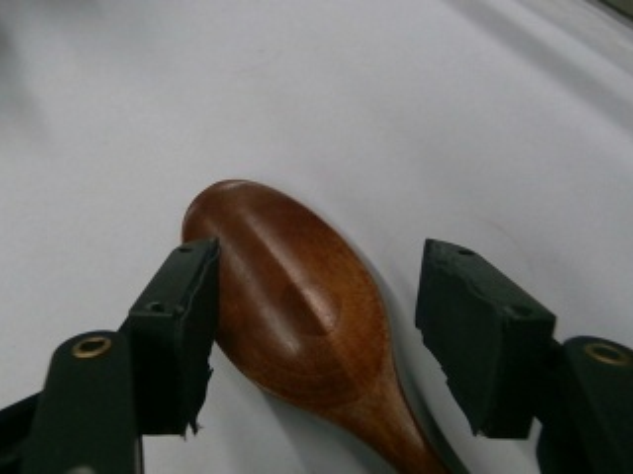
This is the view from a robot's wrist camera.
pixel <141, 20> z-depth (centimetres): 17.8
pixel <293, 62> distance from viewpoint (centimetres): 15.6
the spoon at pixel <303, 305> depth estimate (centimetres): 8.5
measured depth of pixel <107, 301> (centimetres): 12.5
far object pixel <117, 117> vs pixel <477, 135>: pixel <117, 117>
